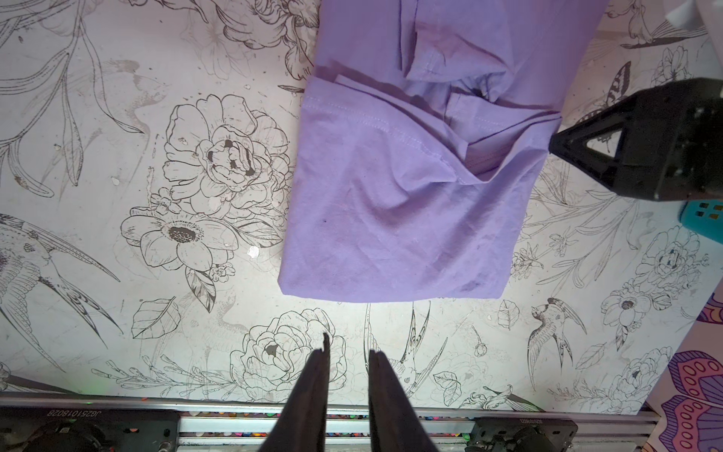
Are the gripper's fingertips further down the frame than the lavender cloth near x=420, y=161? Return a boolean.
True.
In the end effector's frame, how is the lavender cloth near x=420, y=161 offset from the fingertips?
The gripper should go 6.5 cm right, 2.9 cm up and 17.0 cm forward.
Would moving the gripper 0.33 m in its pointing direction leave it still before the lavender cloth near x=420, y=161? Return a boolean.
false
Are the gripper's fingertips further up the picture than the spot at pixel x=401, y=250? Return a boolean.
False.
